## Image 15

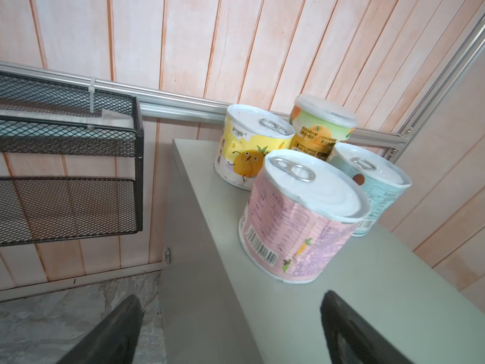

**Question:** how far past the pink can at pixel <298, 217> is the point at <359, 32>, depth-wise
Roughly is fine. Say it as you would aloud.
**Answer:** thirty-one centimetres

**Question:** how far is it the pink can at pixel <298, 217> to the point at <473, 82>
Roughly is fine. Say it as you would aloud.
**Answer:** seventy-five centimetres

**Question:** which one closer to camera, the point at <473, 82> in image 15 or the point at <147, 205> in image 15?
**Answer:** the point at <147, 205> in image 15

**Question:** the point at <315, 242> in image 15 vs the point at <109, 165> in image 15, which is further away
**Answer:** the point at <109, 165> in image 15

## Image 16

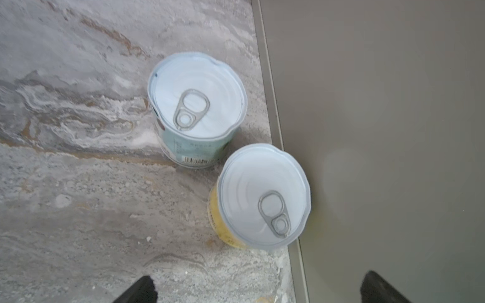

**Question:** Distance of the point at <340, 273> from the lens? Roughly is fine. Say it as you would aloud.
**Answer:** fourteen centimetres

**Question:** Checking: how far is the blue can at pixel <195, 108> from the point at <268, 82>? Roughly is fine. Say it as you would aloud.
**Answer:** thirteen centimetres

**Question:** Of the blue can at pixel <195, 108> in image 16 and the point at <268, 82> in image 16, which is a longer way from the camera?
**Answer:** the point at <268, 82> in image 16

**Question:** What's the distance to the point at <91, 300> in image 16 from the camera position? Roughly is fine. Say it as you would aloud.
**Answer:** sixteen centimetres

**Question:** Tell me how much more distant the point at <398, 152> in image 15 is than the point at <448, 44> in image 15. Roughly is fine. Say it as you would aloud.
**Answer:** thirteen centimetres

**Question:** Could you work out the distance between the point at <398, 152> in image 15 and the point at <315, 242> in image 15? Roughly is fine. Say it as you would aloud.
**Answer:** seventy-two centimetres

